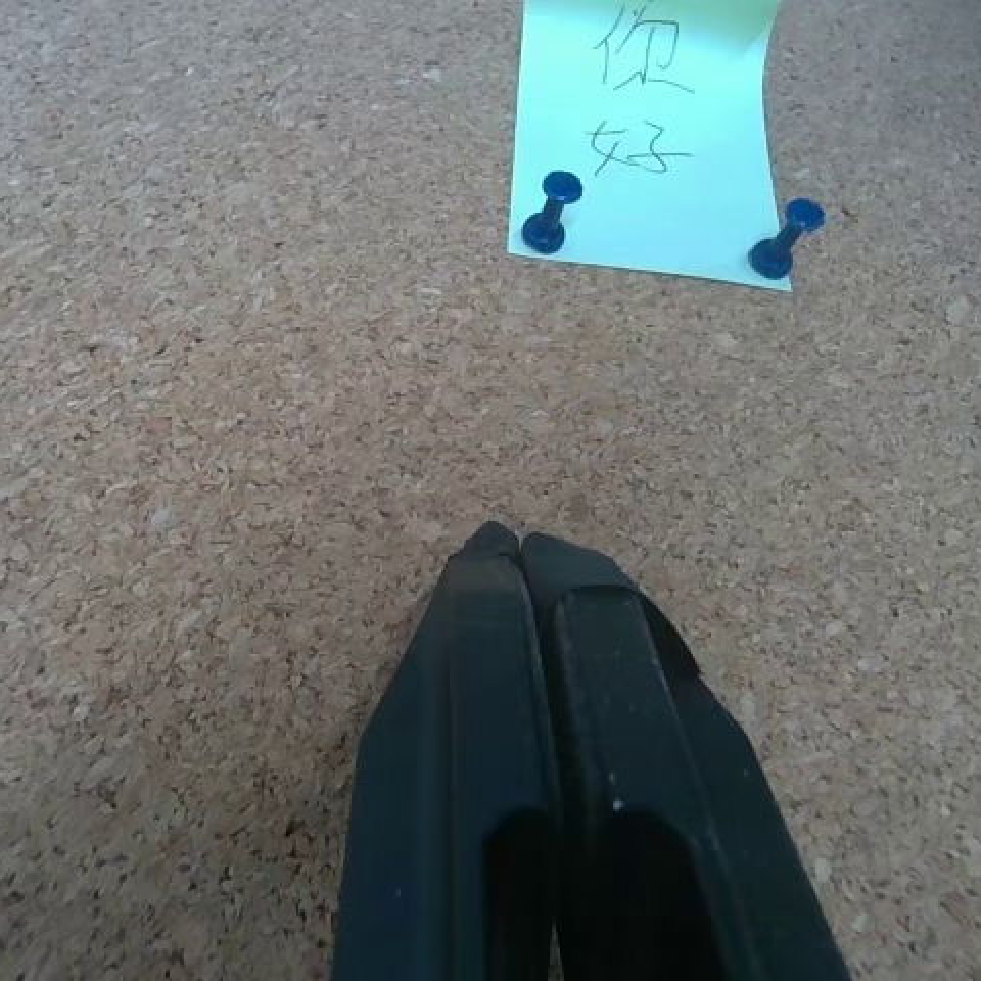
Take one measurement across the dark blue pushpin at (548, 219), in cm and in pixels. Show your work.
Physical size ≈ 1.3 cm
Endpoints: (537, 249), (566, 173)
Size in the image = √((566 − 537)² + (249 − 173)²) = 81 px
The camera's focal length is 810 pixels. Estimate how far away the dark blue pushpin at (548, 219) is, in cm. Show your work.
Depth = focal length × physical size / size in the image = 810 × 1.3 / 81 = 13.0 cm
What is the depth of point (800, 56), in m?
0.185
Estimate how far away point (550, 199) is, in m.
0.133
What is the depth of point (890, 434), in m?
0.128
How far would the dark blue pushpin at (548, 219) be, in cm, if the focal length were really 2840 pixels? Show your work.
Depth = focal length × physical size / size in the image = 2840 × 1.3 / 81 = 45.6 cm
